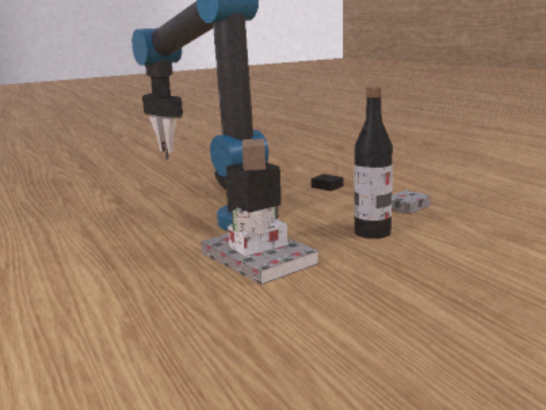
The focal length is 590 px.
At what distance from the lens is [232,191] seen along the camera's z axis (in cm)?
107.9

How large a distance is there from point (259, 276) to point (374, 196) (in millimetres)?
310

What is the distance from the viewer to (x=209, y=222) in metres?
1.34

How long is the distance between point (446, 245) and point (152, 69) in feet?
2.67

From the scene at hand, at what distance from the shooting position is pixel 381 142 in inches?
45.01

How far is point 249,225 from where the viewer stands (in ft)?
3.47

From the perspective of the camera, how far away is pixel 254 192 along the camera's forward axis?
1.04 metres

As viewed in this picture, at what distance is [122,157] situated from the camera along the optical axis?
80.28 inches

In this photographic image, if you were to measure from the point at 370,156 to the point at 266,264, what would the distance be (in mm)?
308

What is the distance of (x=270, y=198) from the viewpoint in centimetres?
106.4

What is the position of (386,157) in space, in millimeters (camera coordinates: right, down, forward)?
(224, -93, 1152)

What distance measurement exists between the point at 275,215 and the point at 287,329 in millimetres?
303

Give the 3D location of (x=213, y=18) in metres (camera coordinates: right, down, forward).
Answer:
(-0.117, -0.368, 1.152)

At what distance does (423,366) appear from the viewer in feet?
2.49

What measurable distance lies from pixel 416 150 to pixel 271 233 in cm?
101.4

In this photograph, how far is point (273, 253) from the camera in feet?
3.53

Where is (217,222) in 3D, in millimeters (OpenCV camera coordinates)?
(-126, 40, 1335)

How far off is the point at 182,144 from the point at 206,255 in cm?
114.9
